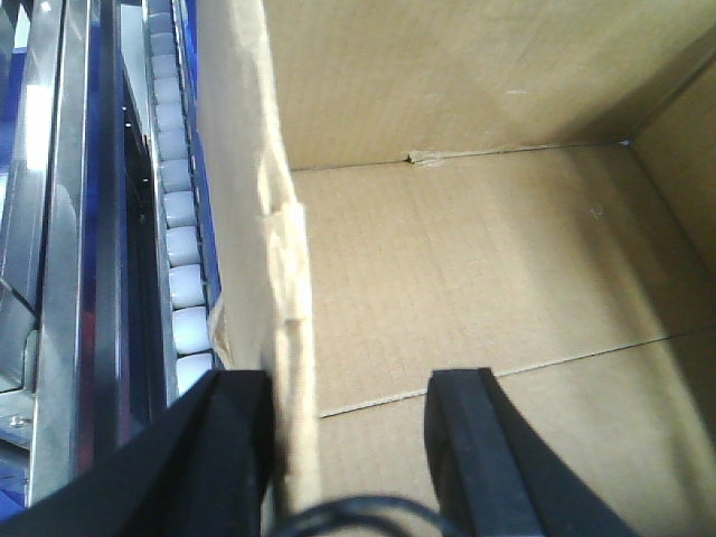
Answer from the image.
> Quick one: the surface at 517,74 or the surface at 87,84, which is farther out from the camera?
The surface at 87,84
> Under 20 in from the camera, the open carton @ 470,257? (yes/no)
Yes
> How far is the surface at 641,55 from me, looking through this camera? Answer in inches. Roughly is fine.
13 in
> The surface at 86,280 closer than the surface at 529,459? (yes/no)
No
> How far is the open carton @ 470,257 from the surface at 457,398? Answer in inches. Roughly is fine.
10 in
